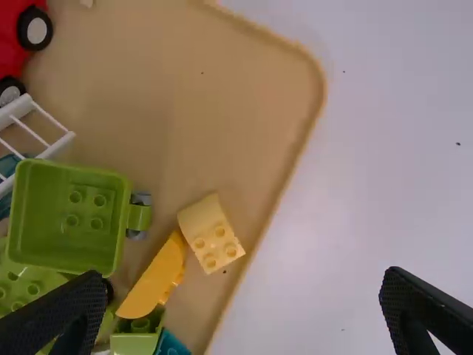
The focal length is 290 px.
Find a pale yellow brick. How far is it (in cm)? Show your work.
Pixel: (211, 233)
Opposite edges: (194, 204), (225, 265)
Apparent size = sqrt((225 - 194)**2 + (265 - 204)**2) = 68 px
Real size ~ 4.9 cm
Distance from the camera = focal length * real size / apparent size = 290 * 4.9 / 68 = 20.9 cm
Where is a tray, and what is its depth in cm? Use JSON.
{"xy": [178, 97], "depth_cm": 21.3}
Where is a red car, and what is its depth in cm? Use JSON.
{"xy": [15, 38], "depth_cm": 18.3}
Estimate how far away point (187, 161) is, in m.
0.22
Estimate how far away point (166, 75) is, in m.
0.21
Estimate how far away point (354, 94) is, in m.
0.22
